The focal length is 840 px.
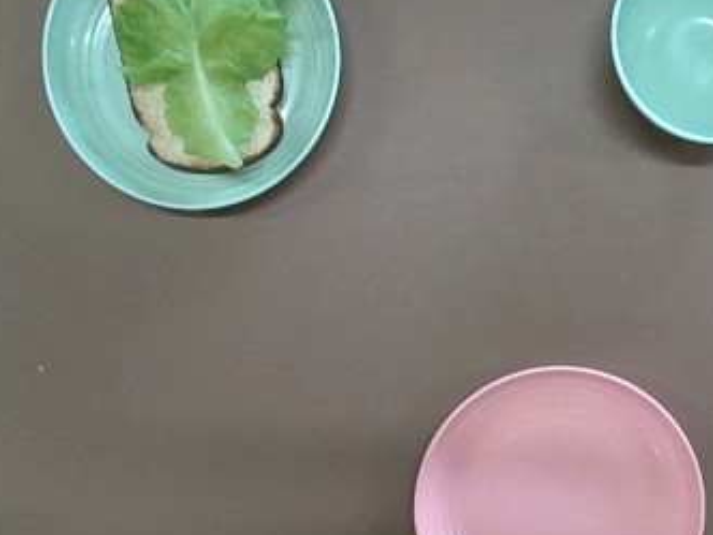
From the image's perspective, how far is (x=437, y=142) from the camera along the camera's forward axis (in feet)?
1.911

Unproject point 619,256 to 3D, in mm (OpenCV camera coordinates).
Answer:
(183, -8, 562)

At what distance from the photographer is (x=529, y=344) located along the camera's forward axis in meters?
0.571

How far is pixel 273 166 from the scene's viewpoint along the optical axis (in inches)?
23.22

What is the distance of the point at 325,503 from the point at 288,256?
0.178 meters

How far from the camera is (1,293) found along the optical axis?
0.632m

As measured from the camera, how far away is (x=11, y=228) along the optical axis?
63.1cm

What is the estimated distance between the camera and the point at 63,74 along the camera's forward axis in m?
0.607

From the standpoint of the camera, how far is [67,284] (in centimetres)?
62.4

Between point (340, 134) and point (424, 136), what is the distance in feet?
0.191

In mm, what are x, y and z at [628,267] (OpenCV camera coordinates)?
(189, 0, 561)

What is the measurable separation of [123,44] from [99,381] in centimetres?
23.4

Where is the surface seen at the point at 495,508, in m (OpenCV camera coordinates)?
(0.098, 0.170, 0.572)

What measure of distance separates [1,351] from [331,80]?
306mm

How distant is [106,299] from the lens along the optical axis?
619 mm

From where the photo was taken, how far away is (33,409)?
2.059 ft

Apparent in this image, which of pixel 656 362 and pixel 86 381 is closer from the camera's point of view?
pixel 656 362

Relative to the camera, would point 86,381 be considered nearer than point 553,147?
No

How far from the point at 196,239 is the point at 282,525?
0.212 m

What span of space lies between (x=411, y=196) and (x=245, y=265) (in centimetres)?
12.6

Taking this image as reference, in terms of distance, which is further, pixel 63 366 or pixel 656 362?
pixel 63 366
